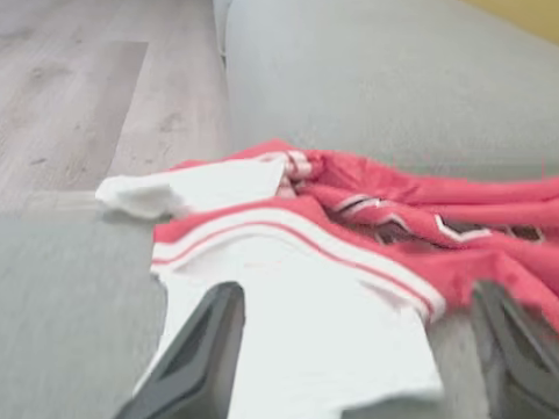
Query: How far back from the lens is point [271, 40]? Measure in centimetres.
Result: 90.8 centimetres
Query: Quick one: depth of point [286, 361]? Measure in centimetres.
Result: 21.3 centimetres
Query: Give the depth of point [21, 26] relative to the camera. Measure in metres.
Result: 2.355 metres
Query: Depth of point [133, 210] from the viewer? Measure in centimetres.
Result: 34.6 centimetres
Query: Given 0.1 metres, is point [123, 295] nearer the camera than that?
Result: No
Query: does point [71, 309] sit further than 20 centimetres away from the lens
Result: Yes
